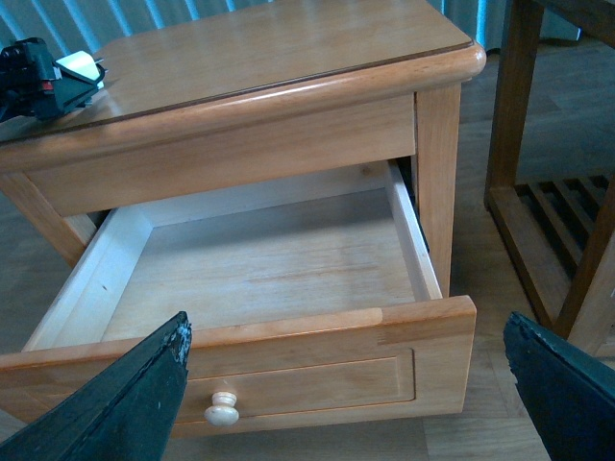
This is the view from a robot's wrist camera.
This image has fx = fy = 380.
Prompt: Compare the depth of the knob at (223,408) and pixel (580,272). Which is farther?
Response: Pixel (580,272).

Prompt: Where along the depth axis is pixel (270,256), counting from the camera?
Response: 0.446 m.

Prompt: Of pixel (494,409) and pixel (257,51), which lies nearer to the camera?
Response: Pixel (257,51).

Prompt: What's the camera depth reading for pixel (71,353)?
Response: 0.262 m.

